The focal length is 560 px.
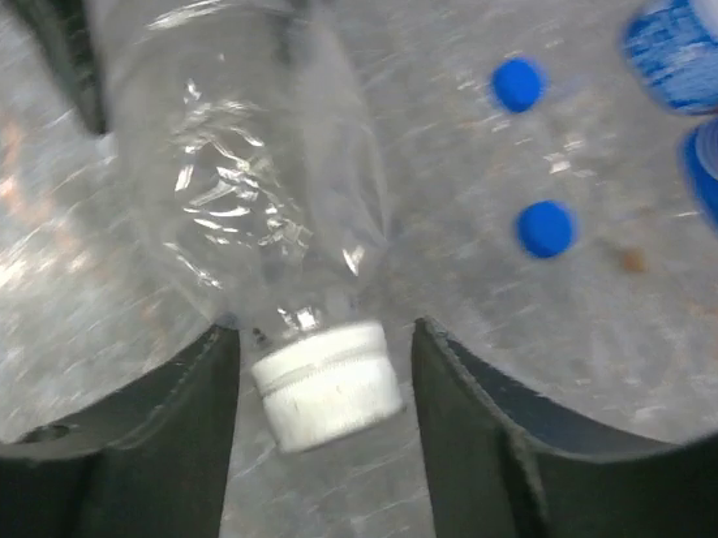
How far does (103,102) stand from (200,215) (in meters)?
0.047

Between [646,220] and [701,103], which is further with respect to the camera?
[646,220]

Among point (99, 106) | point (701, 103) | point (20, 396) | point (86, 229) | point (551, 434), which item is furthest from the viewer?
point (701, 103)

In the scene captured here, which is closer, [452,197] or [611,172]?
[452,197]

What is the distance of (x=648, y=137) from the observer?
360 mm

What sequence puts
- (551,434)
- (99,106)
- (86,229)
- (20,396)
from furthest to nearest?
1. (86,229)
2. (20,396)
3. (99,106)
4. (551,434)

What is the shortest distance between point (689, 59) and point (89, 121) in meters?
0.249

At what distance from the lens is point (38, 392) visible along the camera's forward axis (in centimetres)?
22.3

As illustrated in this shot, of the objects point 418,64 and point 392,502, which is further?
point 418,64

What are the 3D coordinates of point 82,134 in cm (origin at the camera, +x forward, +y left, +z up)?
(25.3, 12.8, 6.2)

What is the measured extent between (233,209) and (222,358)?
36 millimetres

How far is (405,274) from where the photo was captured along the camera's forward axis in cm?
28.6

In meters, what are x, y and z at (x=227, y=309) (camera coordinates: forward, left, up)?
(0.127, 0.030, -0.009)

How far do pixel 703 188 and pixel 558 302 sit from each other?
0.287 ft

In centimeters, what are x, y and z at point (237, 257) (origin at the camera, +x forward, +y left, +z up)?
(12.4, 2.7, 0.3)

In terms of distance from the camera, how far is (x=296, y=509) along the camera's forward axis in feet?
0.798

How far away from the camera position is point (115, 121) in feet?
0.459

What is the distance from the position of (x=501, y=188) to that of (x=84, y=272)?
0.715 feet

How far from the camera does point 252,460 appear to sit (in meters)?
0.242

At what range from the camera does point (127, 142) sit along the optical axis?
0.436ft

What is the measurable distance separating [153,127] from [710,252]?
0.346 m

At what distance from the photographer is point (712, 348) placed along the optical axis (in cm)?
33.4

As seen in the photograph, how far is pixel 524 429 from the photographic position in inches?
3.08
